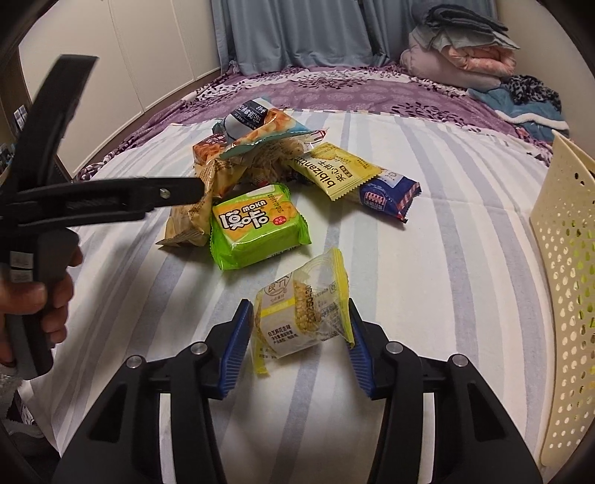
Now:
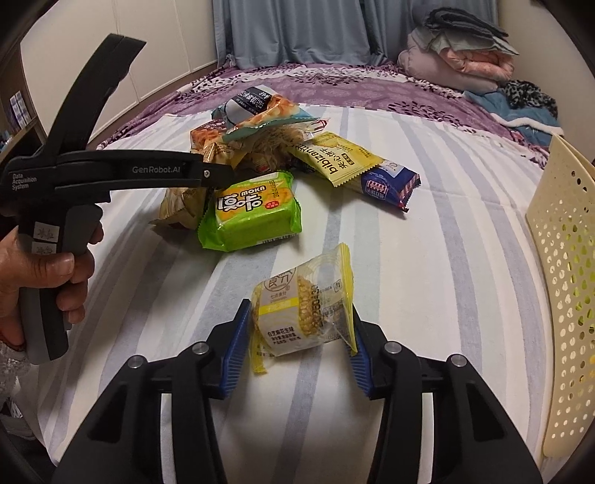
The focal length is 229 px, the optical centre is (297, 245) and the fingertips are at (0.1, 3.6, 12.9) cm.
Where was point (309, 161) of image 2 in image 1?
[308, 174]
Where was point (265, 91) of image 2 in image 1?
[262, 105]
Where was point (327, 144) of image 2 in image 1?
[325, 156]
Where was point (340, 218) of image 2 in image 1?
[339, 231]
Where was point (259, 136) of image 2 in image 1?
[258, 150]
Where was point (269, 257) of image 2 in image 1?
[272, 270]
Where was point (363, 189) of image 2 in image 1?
[362, 200]
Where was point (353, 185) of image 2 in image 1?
[352, 197]
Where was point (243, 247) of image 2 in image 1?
[252, 263]
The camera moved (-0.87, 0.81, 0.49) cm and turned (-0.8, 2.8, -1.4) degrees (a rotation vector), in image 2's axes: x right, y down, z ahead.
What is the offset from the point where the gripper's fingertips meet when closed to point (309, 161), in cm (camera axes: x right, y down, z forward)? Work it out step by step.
Same point in image 1: (308, 174)
Lens distortion: too large to triangulate
Depth ~ 18.2 cm
Right of the camera ~ 1.0 cm
Down from the camera ~ -7.0 cm
Offset = (right, down, depth) - fingertips = (1.0, -7.0, 18.2) - (0.1, 3.6, 12.9) = (0.9, -10.6, 5.3) cm
Is that point where the fingertips would close? no
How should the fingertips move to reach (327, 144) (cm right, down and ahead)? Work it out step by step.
Same point in image 1: (325, 156)
Lens distortion: small
With the camera's turn undone = (325, 156) rotated by (0.8, -2.8, 1.4) degrees = (316, 153)
Disparity in x = 316 - 327 = -11 px
Pixels from centre = 316 - 297 = 19 px
Depth = (focal length * move right - pixels from centre * move ahead) / disparity = (229 * (-0.87) - 19 * 0.49) / (-11) = (-199.23 - 9.31) / (-11) = -208.54 / (-11) = 19.0 cm
Right of the camera ~ 2.7 cm
Down from the camera ~ -9.0 cm
Offset = (right, down, depth) - fingertips = (2.7, -9.0, 19.0) - (0.1, 3.6, 12.9) = (2.6, -12.6, 6.1) cm
Is that point where the fingertips would close? no
